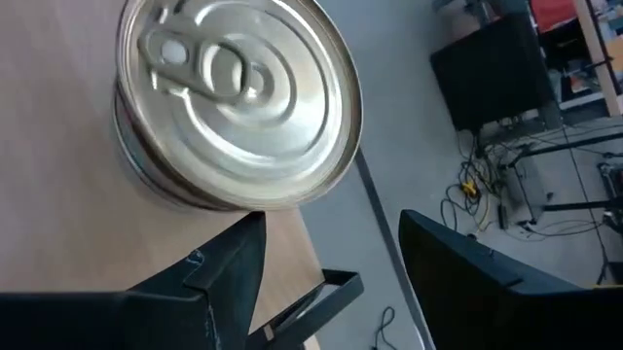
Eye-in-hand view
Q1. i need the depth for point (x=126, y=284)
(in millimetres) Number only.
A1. 144

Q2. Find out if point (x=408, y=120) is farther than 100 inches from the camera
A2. no

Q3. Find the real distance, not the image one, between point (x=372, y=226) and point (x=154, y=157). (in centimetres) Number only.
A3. 162.7

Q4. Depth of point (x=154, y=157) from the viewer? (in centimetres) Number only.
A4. 9.6

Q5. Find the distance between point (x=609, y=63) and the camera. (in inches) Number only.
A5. 69.9

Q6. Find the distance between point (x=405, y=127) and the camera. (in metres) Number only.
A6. 1.975

